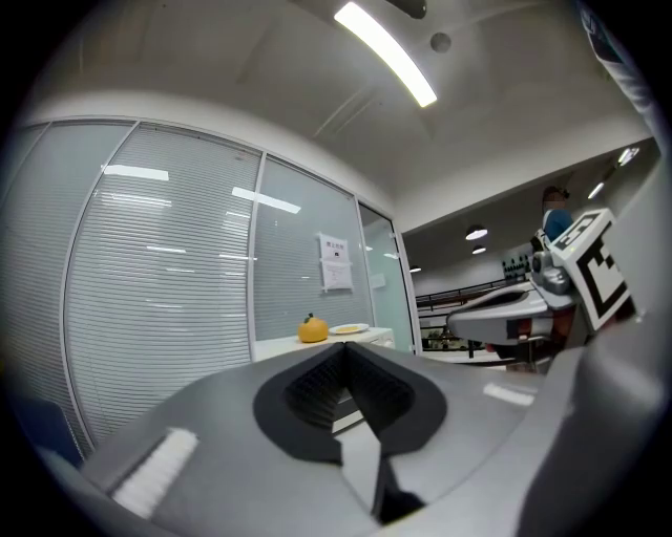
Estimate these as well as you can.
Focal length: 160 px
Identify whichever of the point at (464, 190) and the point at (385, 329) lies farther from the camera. point at (464, 190)
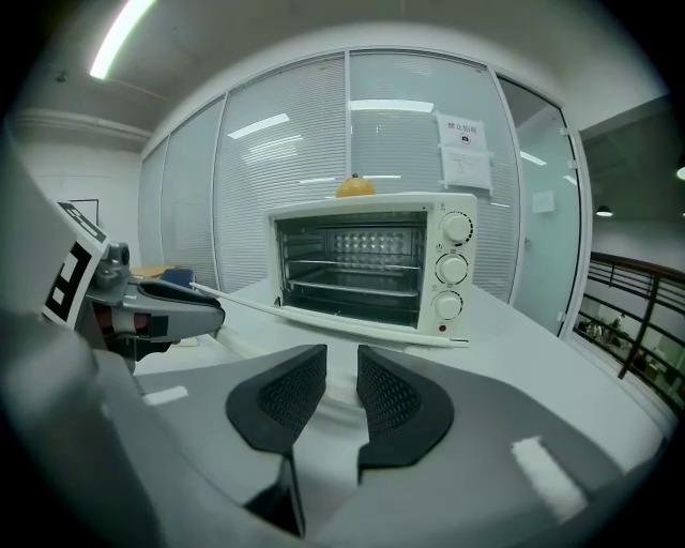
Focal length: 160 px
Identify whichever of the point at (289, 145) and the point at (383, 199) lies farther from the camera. point at (289, 145)
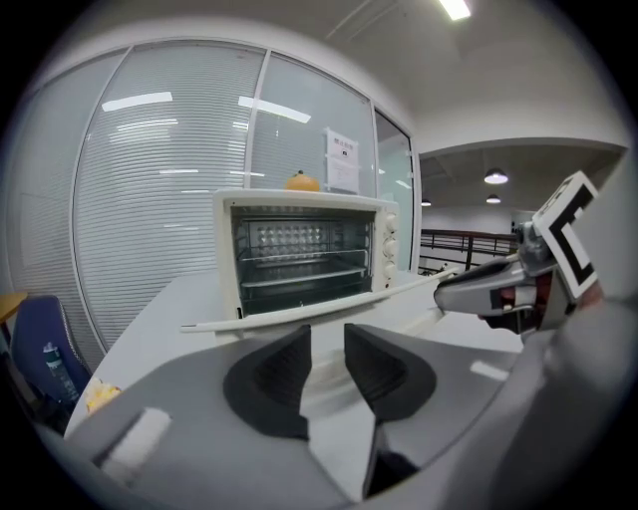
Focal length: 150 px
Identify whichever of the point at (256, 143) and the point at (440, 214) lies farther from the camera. point at (440, 214)
